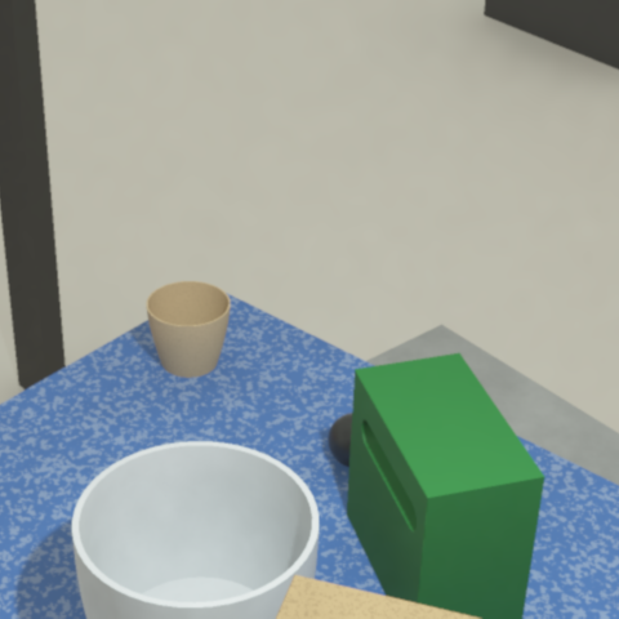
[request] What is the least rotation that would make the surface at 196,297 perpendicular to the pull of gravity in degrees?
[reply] 82
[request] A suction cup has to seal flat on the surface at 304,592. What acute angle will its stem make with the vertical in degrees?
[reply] 0
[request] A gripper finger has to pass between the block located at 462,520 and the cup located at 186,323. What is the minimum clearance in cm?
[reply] 20
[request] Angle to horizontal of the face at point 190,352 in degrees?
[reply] 79
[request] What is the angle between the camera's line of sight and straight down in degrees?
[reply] 57
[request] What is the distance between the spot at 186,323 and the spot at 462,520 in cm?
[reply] 41
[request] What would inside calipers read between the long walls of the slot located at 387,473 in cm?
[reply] 2
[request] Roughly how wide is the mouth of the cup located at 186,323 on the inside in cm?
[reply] 7
